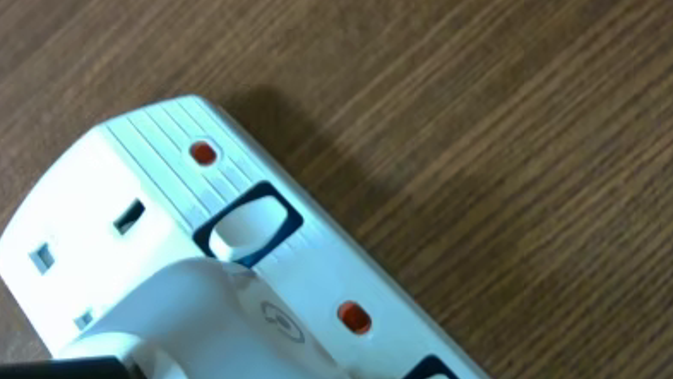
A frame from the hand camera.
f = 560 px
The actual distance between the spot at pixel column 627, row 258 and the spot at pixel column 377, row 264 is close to 55 mm.
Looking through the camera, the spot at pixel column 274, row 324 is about 88 mm away.
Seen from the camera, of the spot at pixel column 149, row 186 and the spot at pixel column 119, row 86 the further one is the spot at pixel column 119, row 86.
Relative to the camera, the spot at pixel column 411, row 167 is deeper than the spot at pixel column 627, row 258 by 25 mm.
